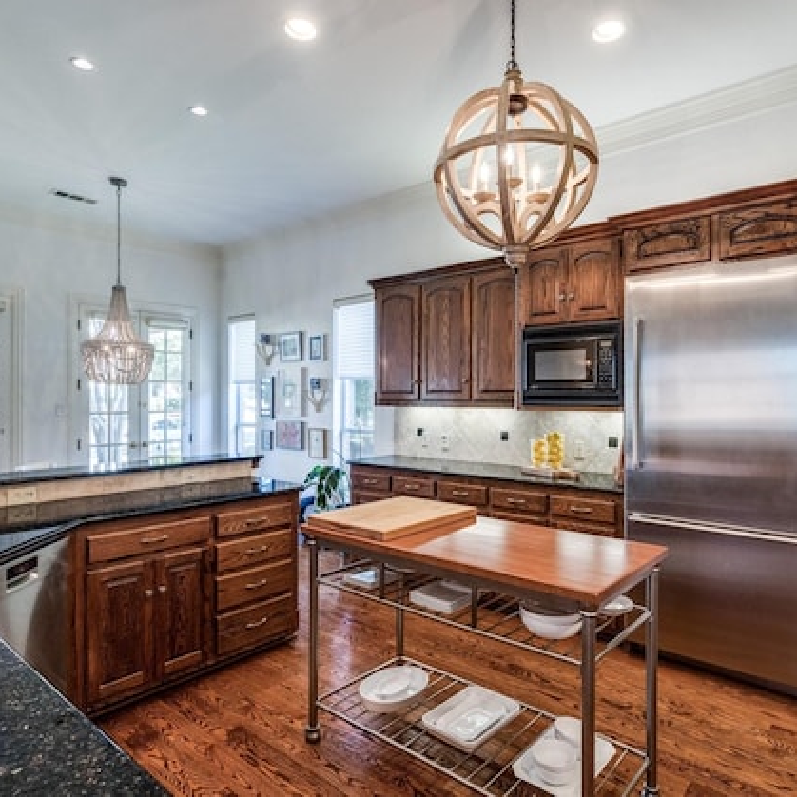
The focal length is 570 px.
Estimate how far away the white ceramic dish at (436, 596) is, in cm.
227.3
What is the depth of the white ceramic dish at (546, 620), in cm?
191.2
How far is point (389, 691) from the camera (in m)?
2.422
